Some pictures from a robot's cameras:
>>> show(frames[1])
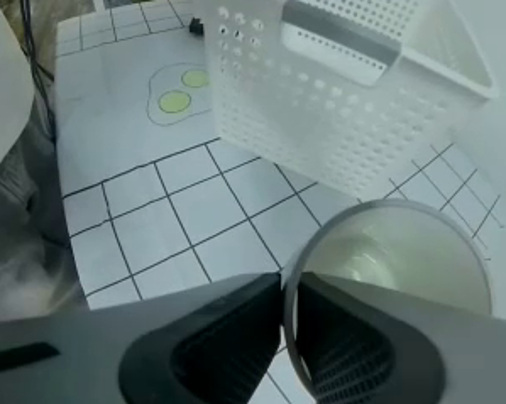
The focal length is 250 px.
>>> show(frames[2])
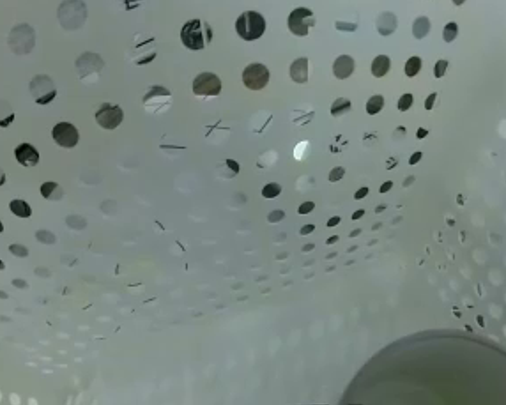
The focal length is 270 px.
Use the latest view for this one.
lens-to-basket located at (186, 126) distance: 0.096 meters
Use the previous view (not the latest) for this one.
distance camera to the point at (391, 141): 0.207 meters
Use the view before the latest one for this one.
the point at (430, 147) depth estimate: 0.381 meters
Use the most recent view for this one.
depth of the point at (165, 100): 0.089 meters
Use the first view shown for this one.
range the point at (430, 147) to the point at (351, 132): 0.278 meters
